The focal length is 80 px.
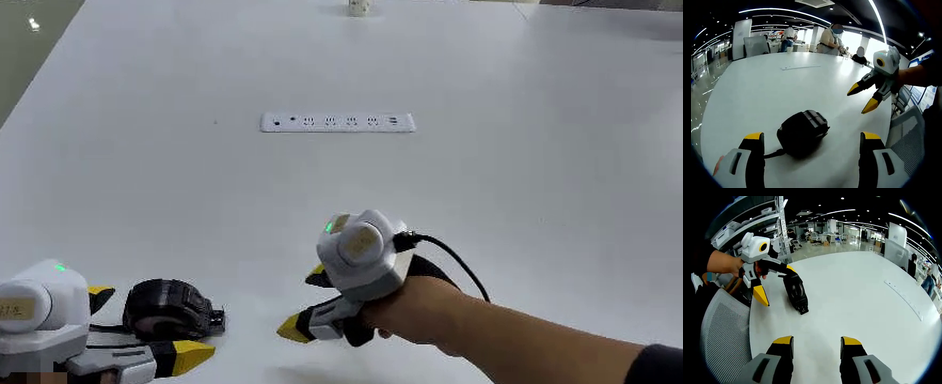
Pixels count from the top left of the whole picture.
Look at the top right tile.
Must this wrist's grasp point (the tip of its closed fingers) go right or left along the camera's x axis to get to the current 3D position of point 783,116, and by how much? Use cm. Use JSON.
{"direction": "left", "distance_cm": 8.8}

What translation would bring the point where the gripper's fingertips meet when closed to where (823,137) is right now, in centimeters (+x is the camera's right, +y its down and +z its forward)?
(1.9, 4.2, 6.8)

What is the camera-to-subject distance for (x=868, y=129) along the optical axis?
22.0 cm

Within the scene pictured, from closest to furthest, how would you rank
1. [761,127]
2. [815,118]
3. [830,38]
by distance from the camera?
[815,118] < [761,127] < [830,38]

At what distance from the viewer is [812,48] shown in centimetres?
462.9

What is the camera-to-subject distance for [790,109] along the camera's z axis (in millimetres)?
235

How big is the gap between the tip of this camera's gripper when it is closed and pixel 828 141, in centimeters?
8.5

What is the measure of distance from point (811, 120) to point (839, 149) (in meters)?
0.124

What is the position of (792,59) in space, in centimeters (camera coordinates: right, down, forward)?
(-19.8, -32.6, 67.8)

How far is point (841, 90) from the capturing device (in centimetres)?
38.8

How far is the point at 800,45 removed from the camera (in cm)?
275.1

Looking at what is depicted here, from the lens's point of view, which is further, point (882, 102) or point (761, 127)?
point (882, 102)

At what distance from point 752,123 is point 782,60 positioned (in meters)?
0.587

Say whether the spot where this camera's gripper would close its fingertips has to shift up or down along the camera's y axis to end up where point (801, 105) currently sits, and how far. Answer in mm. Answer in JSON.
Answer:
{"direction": "up", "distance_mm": 30}

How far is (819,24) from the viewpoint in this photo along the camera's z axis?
3.921 meters

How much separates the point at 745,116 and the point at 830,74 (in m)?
0.522

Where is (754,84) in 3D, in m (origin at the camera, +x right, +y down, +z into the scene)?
(-0.265, -0.050, 0.293)

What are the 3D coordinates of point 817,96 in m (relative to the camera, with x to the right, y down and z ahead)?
(0.009, 0.001, 0.311)

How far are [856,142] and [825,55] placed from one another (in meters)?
1.336

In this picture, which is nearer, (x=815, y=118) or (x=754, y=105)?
(x=815, y=118)

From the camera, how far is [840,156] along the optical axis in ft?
0.484

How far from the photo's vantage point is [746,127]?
14.9 cm

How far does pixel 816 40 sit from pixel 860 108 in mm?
5818

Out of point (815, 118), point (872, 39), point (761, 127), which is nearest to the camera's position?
point (815, 118)

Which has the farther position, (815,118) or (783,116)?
(783,116)

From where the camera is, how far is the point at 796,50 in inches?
108.97

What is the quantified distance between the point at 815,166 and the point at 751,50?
120.9cm
